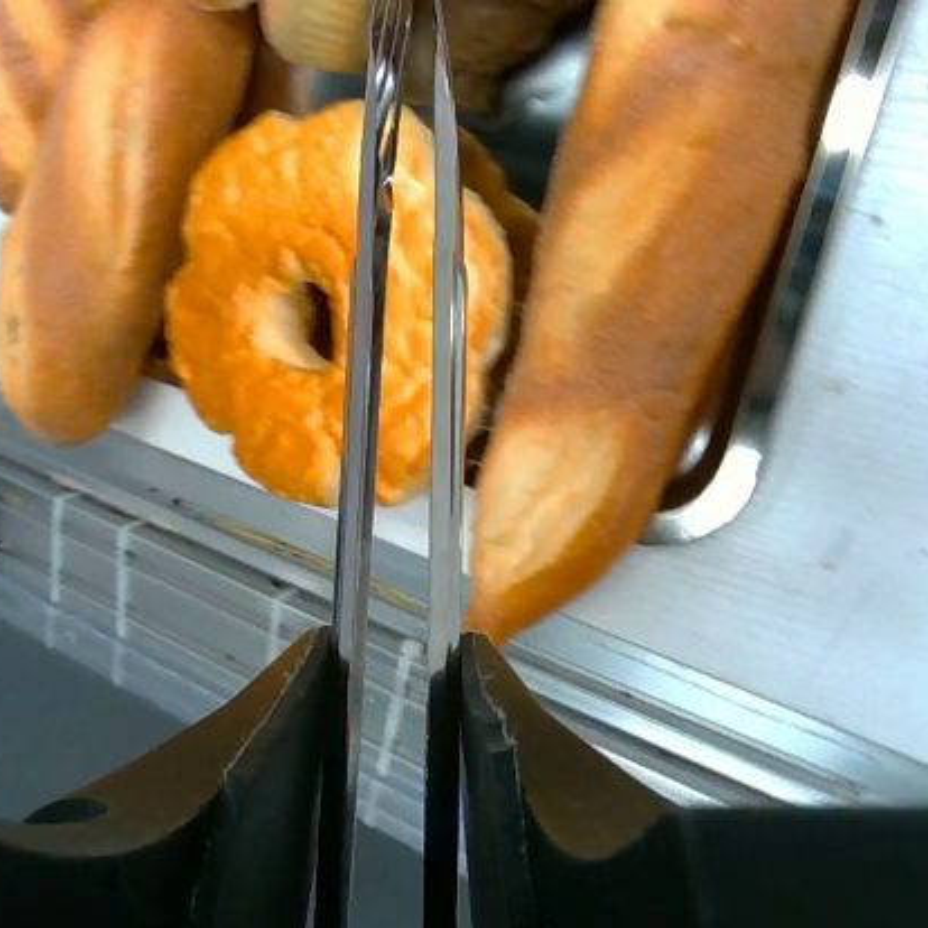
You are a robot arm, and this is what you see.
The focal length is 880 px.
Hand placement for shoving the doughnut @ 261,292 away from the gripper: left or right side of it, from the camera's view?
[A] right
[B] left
[A] right
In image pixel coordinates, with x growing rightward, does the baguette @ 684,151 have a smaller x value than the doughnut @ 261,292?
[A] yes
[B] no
[B] no
